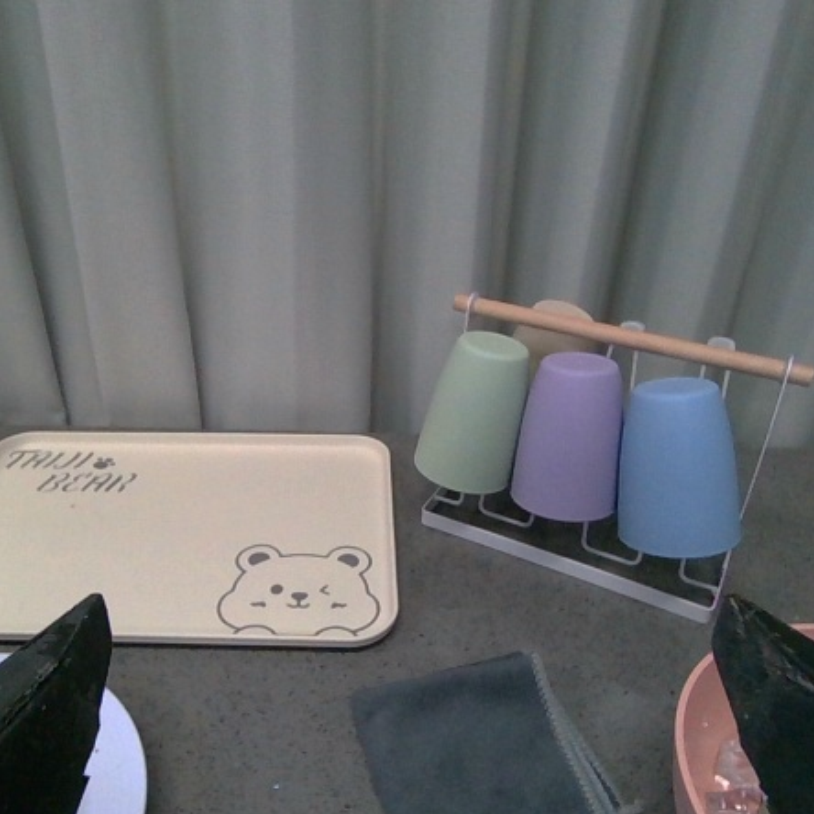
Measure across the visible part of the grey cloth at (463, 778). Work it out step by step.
Actual span: about 12.2 cm
Opposite edges: (380, 799), (588, 747)
Span in pixels = sqrt((588 - 380)^2 + (799 - 747)^2) = 214 px
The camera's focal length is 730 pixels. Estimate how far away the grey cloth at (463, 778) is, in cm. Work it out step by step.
Distance = focal length * actual span / span in pixels = 730 * 12.2 / 214 = 41.6 cm
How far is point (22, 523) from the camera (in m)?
0.618
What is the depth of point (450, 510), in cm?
61.3
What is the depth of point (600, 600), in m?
0.531
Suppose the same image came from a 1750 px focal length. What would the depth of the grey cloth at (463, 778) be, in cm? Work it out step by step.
Distance = focal length * actual span / span in pixels = 1750 * 12.2 / 214 = 99.8 cm
